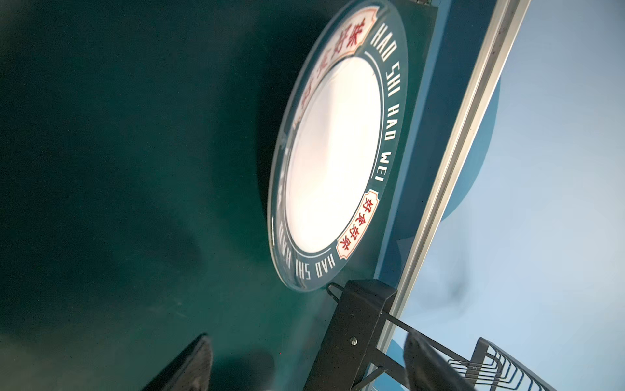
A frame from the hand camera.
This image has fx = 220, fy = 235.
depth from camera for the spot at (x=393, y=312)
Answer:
about 552 mm
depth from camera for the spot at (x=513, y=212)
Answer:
about 336 mm
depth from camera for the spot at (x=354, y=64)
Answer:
about 150 mm
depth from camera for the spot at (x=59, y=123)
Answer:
about 60 mm
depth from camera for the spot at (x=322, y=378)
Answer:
about 266 mm
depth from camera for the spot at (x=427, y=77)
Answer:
about 322 mm
